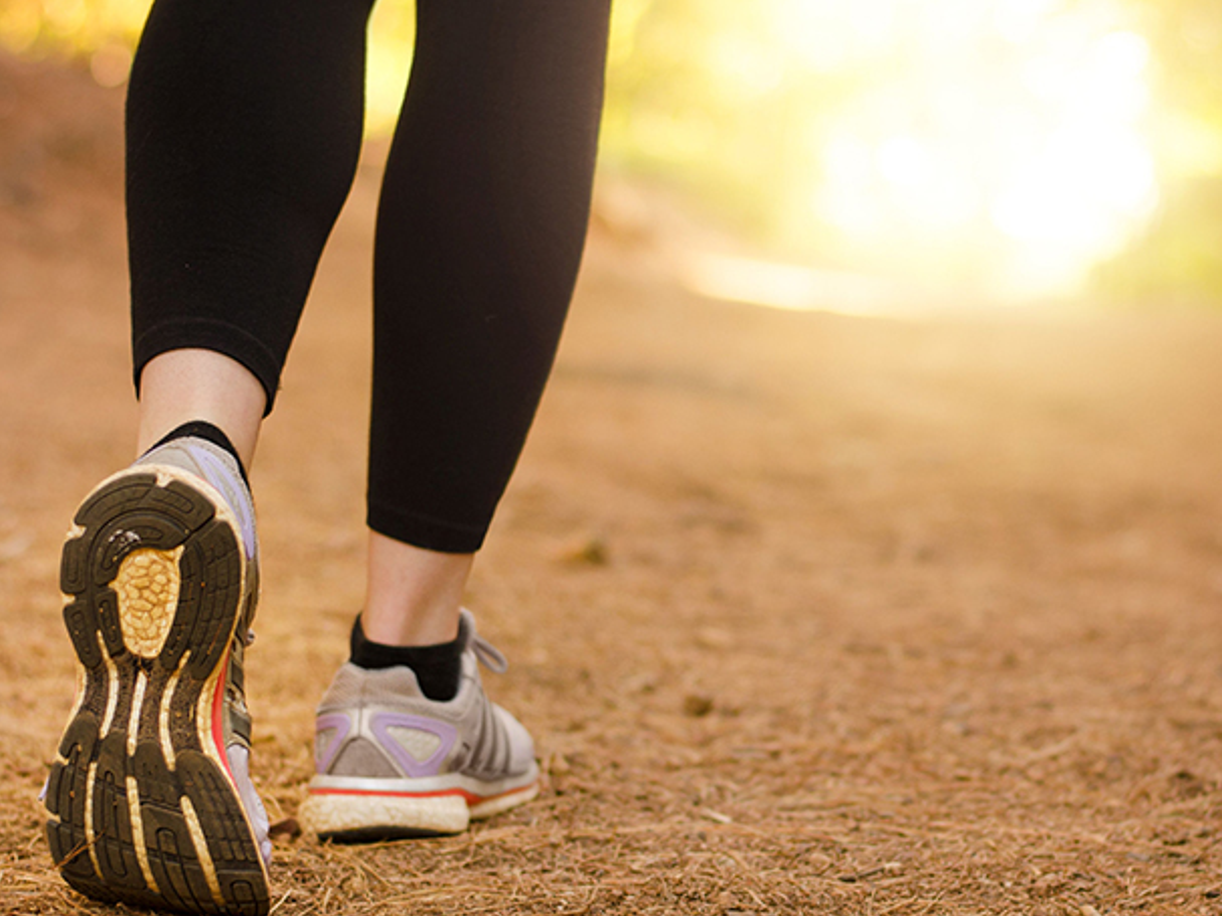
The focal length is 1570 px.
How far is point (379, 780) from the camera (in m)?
0.94
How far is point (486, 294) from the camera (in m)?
0.91
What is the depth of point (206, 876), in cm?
77.5
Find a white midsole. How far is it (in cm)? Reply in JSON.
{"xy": [403, 808], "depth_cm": 93.7}
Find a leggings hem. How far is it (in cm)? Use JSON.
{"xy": [214, 343], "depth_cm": 81.5}
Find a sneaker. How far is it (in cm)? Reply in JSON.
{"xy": [162, 691], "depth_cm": 77.5}
